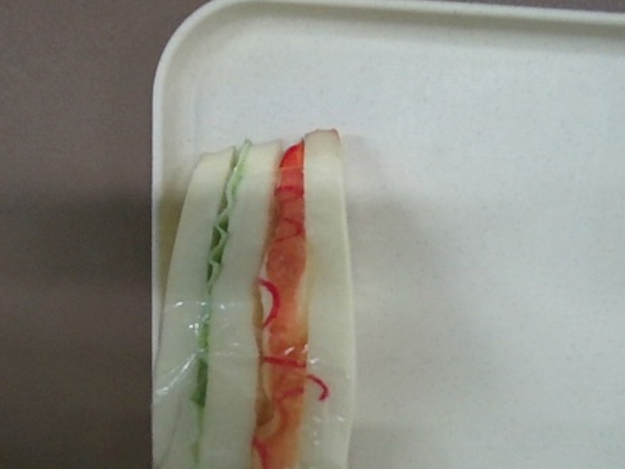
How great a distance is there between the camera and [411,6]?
18.2cm

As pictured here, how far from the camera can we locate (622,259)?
0.184m

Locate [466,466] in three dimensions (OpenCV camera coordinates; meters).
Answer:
(0.058, 0.087, 0.198)

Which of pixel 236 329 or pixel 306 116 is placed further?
pixel 306 116

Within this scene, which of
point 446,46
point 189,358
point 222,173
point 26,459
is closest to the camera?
point 189,358

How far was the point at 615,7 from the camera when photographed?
0.178m

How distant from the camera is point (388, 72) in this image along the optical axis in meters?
0.186

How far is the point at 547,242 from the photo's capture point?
18.6cm

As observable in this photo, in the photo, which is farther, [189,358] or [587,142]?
[587,142]

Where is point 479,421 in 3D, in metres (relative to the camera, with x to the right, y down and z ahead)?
(0.061, 0.068, 0.196)

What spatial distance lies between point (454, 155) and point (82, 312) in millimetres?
147

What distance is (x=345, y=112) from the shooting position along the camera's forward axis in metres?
0.188

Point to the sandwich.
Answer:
(255, 358)

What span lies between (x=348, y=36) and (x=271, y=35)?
25 millimetres

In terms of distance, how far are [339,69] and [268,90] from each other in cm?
2.5

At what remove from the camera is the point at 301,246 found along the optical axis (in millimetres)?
145

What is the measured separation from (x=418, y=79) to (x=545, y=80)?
41mm

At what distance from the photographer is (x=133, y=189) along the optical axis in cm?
20.2
